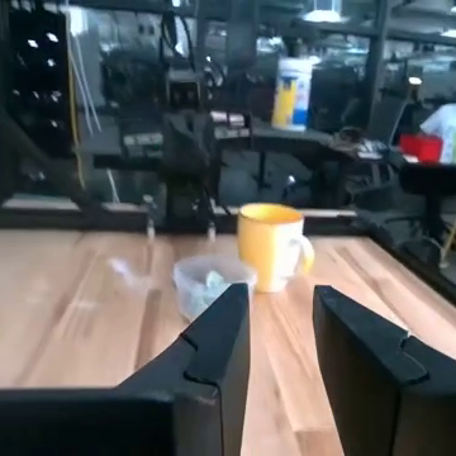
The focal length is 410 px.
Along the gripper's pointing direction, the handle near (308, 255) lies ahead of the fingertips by 36.6 centimetres.
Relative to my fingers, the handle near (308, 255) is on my right.
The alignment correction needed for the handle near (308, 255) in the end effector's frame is 6.5 centimetres right and 15.1 centimetres down.
